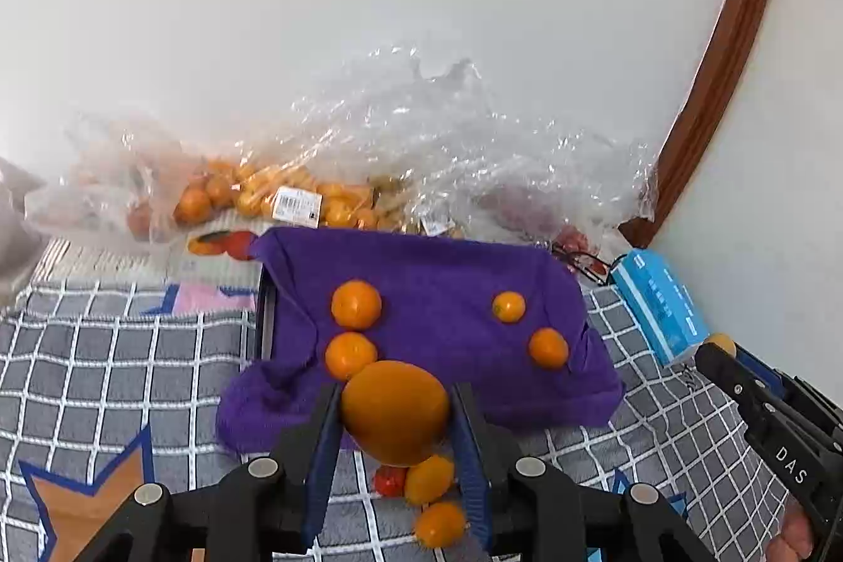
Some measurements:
> Compared to 5 centimetres, is the big orange-yellow fruit at [395, 408] wider? True or false?
False.
> camera to the red fruit at [389, 479] distance pls
A rough figure will do. Spell it out.
Twenty-five centimetres.
> What's the 3D distance the large orange at [354, 300] to the big orange-yellow fruit at [395, 408]? A rough figure will do. Spell it out.
Twenty-two centimetres.
> If I drew a straight line from the purple towel at [438, 288] to the grey checked cloth at [84, 371], how long would it be? A rough figure will do. Spell it out.
Thirty-five centimetres.
> In this picture, how far from the camera is the big orange-yellow fruit at [395, 408]? A rough figure will do. Spell it out.
Eleven centimetres.
> Estimate the distance between the camera and the large orange at [354, 300]. A rough figure will do. Spell it out.
Thirty-two centimetres.
